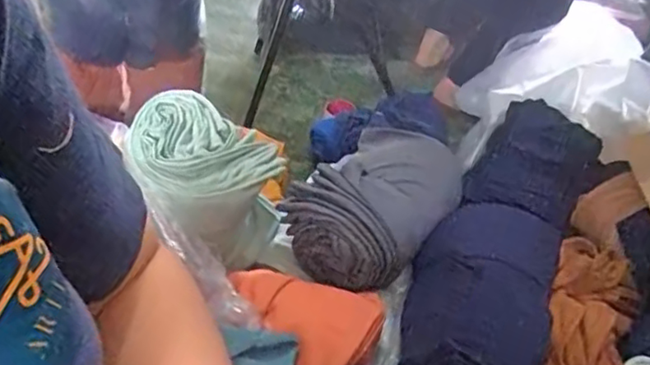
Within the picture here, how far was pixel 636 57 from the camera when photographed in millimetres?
1466

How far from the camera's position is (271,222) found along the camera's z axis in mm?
1110

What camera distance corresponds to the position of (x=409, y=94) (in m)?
1.717

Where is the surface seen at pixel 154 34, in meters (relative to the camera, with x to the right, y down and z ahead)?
(-0.319, -0.276, 1.153)

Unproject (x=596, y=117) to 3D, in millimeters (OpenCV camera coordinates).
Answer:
(641, -155, 1458)

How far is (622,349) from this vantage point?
1020 mm

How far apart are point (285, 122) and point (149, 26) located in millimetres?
624

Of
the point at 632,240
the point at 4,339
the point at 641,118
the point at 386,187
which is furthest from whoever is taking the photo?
the point at 641,118

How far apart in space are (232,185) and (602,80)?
0.971 m

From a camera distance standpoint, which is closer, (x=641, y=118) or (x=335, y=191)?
(x=335, y=191)

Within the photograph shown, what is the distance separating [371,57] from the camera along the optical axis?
6.093 feet

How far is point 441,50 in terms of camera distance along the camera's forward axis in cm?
179.8

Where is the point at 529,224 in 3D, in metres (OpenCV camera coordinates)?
(0.359, 0.073, 1.084)

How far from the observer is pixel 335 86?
1.940 meters

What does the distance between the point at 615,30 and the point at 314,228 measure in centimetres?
100.9

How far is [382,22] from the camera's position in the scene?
70.64 inches

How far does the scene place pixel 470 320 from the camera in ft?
3.080

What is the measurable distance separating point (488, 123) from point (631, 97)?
0.324 meters

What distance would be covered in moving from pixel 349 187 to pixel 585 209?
2.405 feet

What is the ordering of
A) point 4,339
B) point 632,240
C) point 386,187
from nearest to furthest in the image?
1. point 4,339
2. point 386,187
3. point 632,240

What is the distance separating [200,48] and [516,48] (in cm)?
76.5

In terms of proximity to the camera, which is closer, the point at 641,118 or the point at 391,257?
the point at 391,257

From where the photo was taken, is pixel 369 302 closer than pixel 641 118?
Yes
